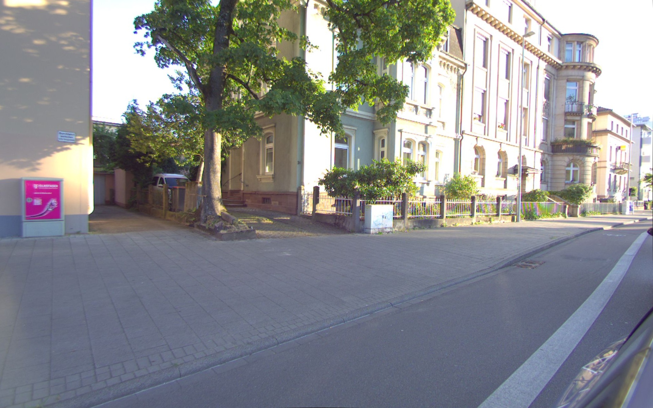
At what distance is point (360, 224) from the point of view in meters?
11.6

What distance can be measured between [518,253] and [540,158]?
2580 centimetres

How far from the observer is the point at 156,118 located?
1266 centimetres

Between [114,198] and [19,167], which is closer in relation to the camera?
[19,167]

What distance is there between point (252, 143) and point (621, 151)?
54341 millimetres

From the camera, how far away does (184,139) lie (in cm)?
1363

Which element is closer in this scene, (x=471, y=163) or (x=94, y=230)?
(x=94, y=230)

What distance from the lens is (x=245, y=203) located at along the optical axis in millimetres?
17985

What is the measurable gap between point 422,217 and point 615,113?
4695 cm

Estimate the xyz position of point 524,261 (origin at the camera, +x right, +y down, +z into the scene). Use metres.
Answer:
(5.09, 1.50, 8.50)

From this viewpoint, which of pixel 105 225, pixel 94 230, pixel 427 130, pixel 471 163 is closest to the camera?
pixel 94 230

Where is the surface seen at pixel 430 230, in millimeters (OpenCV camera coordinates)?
(4102, 1102, 12740)

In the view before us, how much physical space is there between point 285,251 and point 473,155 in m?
19.2

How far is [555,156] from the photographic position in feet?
105

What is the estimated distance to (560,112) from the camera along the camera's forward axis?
31999mm

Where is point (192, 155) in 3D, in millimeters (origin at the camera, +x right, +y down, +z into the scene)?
(-4736, -1579, 12321)

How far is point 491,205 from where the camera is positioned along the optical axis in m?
17.6

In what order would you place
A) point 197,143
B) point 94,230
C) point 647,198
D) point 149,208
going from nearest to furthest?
point 94,230
point 197,143
point 149,208
point 647,198

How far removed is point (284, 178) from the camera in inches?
600

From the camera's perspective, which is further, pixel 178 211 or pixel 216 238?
pixel 178 211

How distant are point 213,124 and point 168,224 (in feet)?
13.2

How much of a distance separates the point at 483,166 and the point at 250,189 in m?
16.8

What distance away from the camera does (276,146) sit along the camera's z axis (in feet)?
51.7
